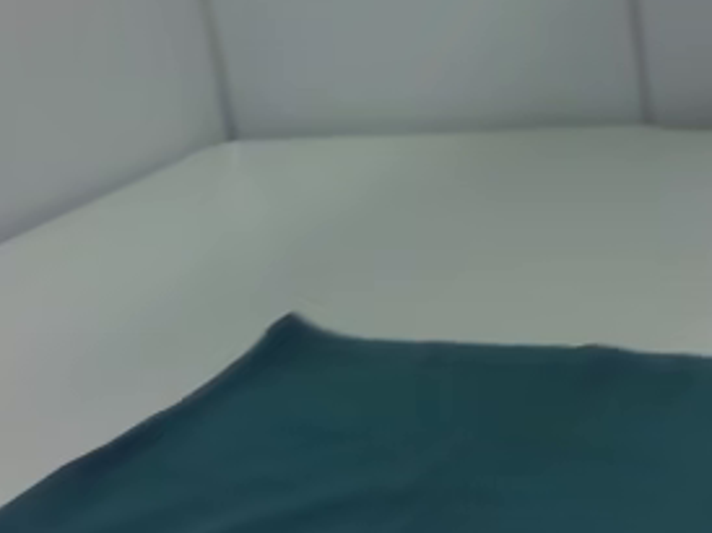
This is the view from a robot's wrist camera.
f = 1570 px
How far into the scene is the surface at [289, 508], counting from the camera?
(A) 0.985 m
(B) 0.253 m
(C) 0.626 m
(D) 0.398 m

C

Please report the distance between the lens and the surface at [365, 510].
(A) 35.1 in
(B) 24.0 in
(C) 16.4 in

B

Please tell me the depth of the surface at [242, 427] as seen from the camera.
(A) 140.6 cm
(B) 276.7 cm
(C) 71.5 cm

C

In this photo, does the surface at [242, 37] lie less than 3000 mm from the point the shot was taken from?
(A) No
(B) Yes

B

